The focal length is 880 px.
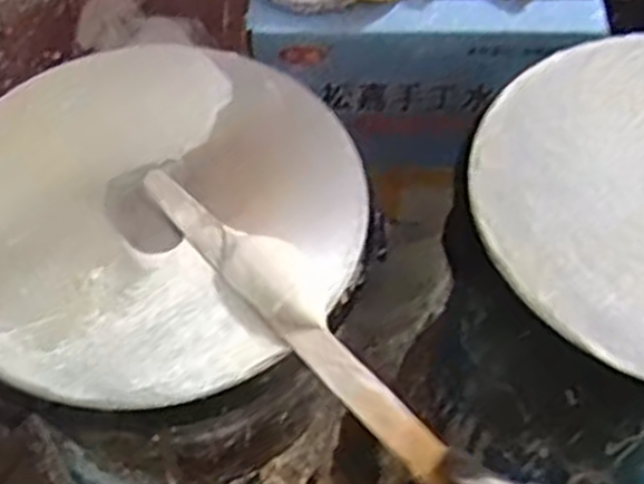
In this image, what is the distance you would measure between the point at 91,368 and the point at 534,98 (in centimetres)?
48.3

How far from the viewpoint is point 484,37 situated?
39.66 inches

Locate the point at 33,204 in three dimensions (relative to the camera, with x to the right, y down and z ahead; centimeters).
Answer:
(-25.3, -3.3, 75.4)

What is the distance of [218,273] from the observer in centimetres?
71.4

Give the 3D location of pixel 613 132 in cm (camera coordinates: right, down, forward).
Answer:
(26.4, -10.1, 84.0)

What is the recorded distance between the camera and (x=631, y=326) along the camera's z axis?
0.723m

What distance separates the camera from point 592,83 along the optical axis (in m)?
0.878

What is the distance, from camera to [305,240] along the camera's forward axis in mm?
746

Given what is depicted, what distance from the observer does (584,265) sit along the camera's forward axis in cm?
75.4

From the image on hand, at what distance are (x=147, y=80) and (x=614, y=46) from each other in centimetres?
46.4

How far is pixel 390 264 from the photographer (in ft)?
5.027

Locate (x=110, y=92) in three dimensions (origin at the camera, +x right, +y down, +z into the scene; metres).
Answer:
(-0.202, -0.142, 0.826)

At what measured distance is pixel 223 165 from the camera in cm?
77.7

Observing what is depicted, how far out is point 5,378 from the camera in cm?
67.4
